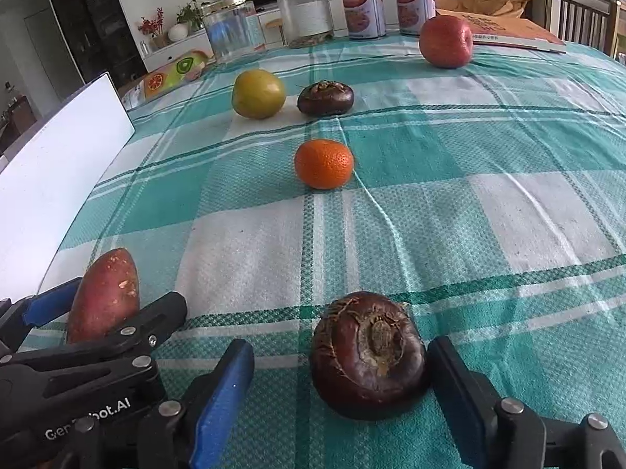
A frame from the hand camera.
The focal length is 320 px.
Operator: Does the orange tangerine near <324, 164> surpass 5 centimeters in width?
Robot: no
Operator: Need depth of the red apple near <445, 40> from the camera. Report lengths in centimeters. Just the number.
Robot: 26.0
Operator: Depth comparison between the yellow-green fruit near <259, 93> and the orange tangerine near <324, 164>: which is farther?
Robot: yellow-green fruit
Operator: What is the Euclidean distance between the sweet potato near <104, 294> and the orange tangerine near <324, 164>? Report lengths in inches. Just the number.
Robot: 5.4
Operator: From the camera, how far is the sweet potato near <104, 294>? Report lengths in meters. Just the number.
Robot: 0.125
